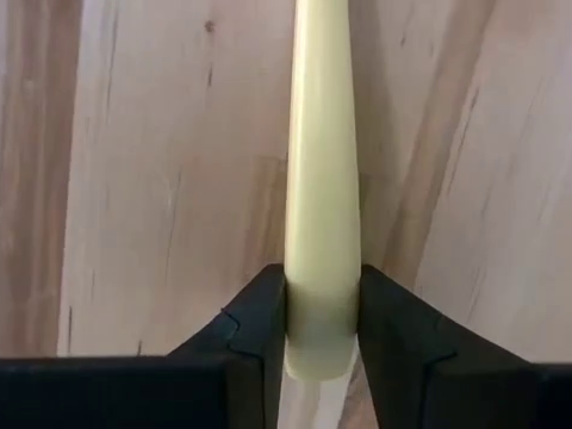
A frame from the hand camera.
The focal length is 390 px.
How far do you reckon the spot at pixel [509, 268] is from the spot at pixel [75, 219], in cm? I'd say 11.8 cm.
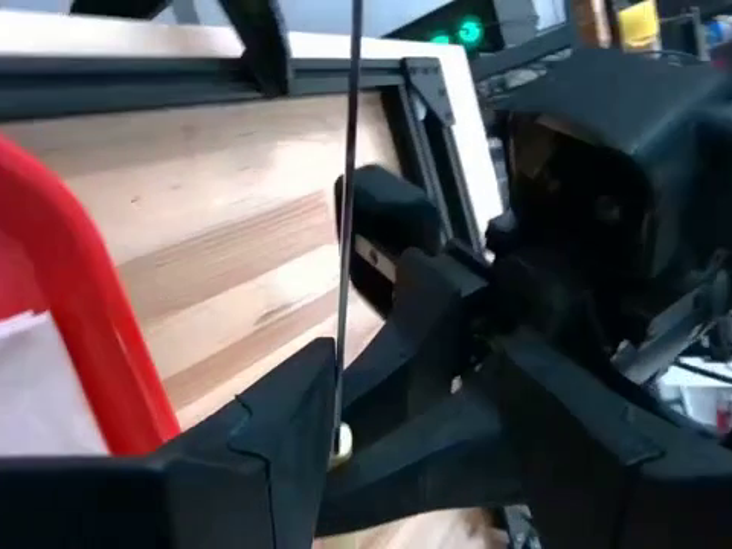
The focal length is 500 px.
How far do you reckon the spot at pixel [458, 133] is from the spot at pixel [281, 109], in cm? I'd say 23.5 cm.
